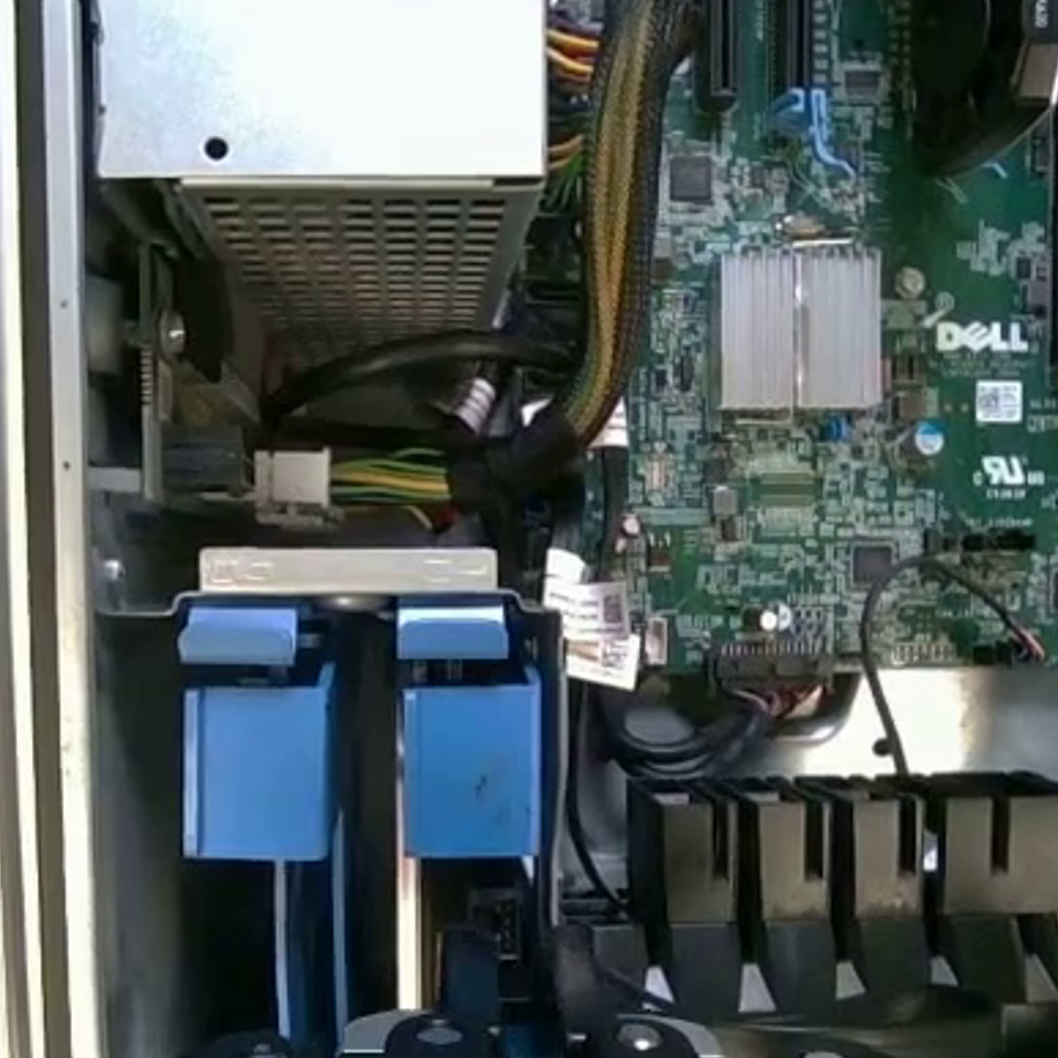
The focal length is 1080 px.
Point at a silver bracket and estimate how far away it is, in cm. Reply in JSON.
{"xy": [351, 572], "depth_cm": 16.1}
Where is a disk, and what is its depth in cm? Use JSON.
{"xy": [258, 775], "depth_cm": 16.3}
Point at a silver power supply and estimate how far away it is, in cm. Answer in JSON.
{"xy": [318, 99], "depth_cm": 14.8}
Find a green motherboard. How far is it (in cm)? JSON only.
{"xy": [925, 370], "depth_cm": 30.0}
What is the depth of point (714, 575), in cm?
30.2
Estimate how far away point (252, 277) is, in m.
0.20
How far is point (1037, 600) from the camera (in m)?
0.30
